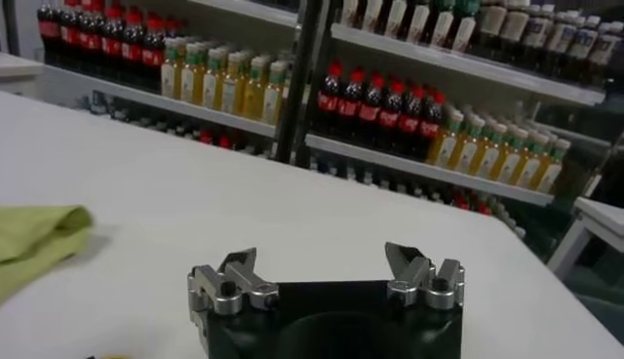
Query: The T-shirt at (34,239) — depth?
[1] 12 inches
[2] 6 inches
[3] 1 inch
[4] 3 inches
Result: 1
Query: I'd like the distance from the camera to pixel (171,118).
[1] 54 inches
[2] 234 inches
[3] 112 inches
[4] 26 inches
Result: 1
Query: Quick one: depth of pixel (253,118)?
[1] 80 inches
[2] 25 inches
[3] 142 inches
[4] 45 inches
Result: 4
